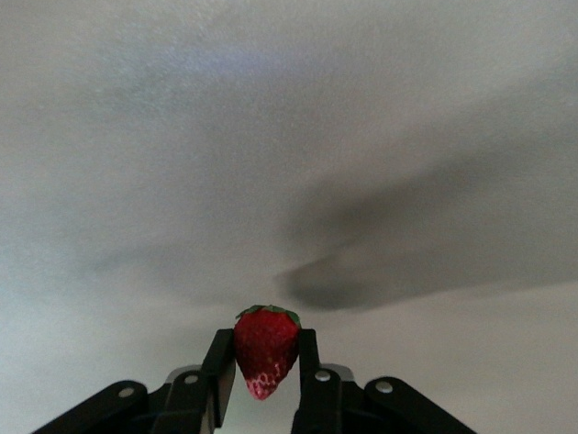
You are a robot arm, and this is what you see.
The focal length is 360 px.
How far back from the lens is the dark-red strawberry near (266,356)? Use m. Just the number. 0.144
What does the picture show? A red strawberry with green leaves is held between two black gripper fingers in front of a plain greyish-white surface with a soft shadow.
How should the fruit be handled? Grip it gently with light, even pressure so that it doesn't bruise.
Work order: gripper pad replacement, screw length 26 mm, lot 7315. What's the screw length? The screw length is 26 mm.
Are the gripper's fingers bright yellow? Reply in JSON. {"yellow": false, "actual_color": "black"}
